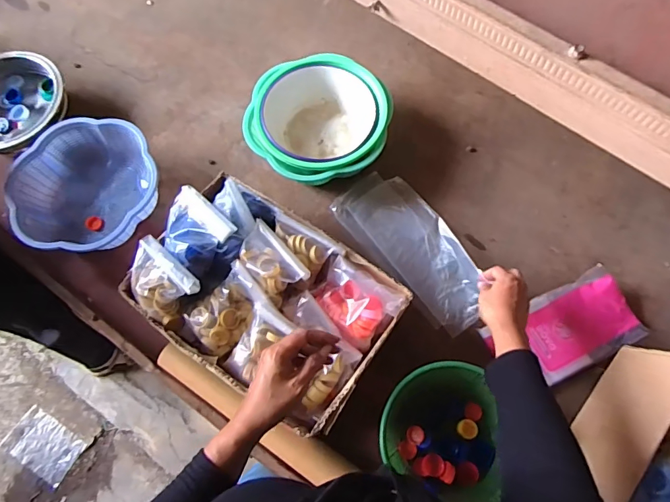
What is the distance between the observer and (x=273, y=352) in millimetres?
480

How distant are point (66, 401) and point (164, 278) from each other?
1082 millimetres

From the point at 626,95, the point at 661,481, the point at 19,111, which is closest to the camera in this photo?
the point at 626,95

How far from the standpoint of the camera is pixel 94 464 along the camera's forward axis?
1332 mm

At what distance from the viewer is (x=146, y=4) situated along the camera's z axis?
1008 mm

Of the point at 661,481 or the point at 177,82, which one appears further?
the point at 177,82

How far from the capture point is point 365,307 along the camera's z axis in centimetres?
63.8

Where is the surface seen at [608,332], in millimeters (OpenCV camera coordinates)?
(445, 133, 717)

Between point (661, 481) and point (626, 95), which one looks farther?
point (661, 481)

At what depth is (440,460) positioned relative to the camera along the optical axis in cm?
66.0

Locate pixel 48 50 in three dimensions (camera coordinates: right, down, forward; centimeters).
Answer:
(-61.7, -43.2, 95.4)

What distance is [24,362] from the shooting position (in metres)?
1.419

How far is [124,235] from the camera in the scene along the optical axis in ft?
2.469

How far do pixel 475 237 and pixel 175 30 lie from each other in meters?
0.786

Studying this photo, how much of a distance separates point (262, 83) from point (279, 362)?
55.0 cm

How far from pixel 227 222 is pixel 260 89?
0.305 m

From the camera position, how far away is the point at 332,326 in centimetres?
64.9

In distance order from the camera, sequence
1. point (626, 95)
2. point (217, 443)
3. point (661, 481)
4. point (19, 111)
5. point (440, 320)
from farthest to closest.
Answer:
point (19, 111) > point (440, 320) > point (661, 481) > point (217, 443) > point (626, 95)

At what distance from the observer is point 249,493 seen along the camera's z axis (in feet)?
1.142

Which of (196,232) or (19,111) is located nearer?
(196,232)

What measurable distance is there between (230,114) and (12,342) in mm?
1202

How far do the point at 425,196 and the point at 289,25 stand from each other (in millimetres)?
476

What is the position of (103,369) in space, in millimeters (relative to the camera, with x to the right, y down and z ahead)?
(-717, 369, 1347)
